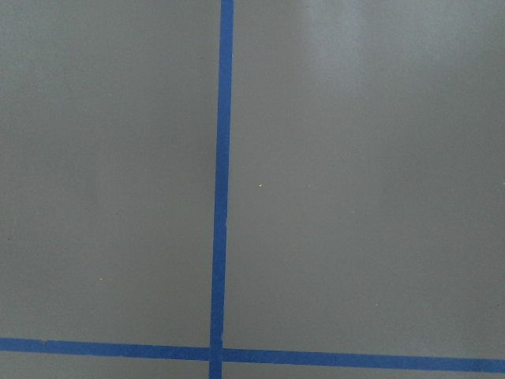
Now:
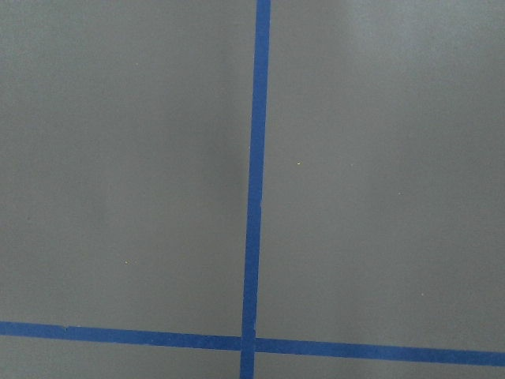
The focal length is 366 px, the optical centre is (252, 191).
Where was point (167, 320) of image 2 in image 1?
[140, 333]
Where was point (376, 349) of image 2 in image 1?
[336, 356]
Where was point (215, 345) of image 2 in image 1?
[185, 356]
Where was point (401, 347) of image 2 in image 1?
[358, 354]
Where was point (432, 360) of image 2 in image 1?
[388, 366]
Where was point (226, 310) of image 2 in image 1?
[196, 323]
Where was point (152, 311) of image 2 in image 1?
[126, 325]
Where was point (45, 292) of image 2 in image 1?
[25, 308]
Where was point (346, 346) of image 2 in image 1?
[307, 354]
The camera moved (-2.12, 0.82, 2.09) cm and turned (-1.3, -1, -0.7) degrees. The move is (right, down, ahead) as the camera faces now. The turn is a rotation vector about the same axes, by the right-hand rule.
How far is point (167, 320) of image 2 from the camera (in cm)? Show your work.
Match in image 1: (140, 333)
Lens distortion: small
Without the rotation = (140, 333) rotated by (1.3, 1, 0.7) degrees = (146, 322)
Parallax in x = 146 - 167 = -21 px
Pixels from centre = 146 - 252 = -106 px
Depth = (focal length * move right - pixels from centre * move ahead) / parallax = (366 * (-2.12) - (-106) * 2.09) / (-21) = (-775.92 - (-221.54)) / (-21) = -554.38 / (-21) = 26.4 cm
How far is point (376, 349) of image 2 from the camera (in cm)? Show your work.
Match in image 1: (336, 356)
Lens distortion: small
Without the rotation = (336, 356) rotated by (1.3, 1, 0.7) degrees = (340, 348)
Parallax in x = 340 - 376 = -36 px
Pixels from centre = 340 - 252 = 88 px
Depth = (focal length * move right - pixels from centre * move ahead) / parallax = (366 * (-2.12) - 88 * 2.09) / (-36) = (-775.92 - 183.92) / (-36) = -959.84 / (-36) = 26.7 cm
